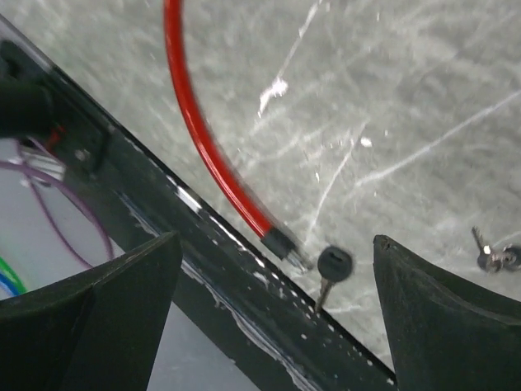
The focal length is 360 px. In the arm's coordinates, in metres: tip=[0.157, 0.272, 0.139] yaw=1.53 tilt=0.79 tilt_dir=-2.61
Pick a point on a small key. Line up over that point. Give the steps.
Small key: at (336, 266)
Spot straight below the gripper: (366, 186)
Gap right in the image ≈ -0.019 m
Gap up in the image ≈ -0.066 m
Image right, in the arm's axes = (cos(yaw), sin(yaw)) = (cos(1.53), sin(1.53)) = (0.041, 0.999)
Image up, in the arm's axes = (-sin(yaw), cos(yaw)) = (-0.999, 0.041)
Move = gap right × image right + gap up × image up = -0.019 × (0.041, 0.999) + (-0.066) × (-0.999, 0.041) = (0.065, -0.022) m
Goal = tip + move = (0.157, 0.272) + (0.065, -0.022) = (0.222, 0.250) m
Distance to move = √(0.065² + (-0.022)²) = 0.069 m
Lined up before moving (within 0.02 m)? 0.069 ≥ 0.02, so no
